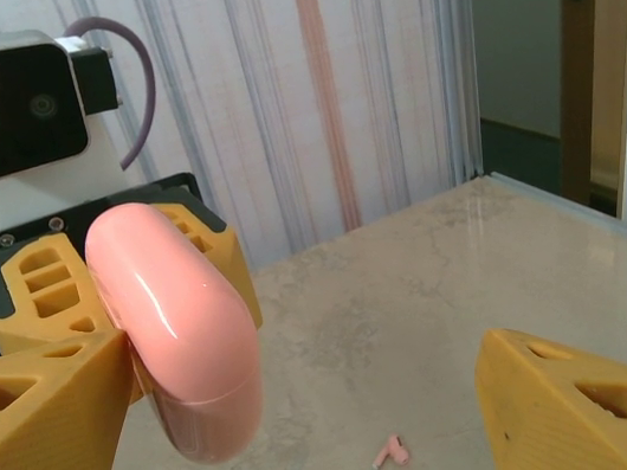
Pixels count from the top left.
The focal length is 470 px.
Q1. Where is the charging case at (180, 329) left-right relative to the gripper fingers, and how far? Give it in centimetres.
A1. left 2.3

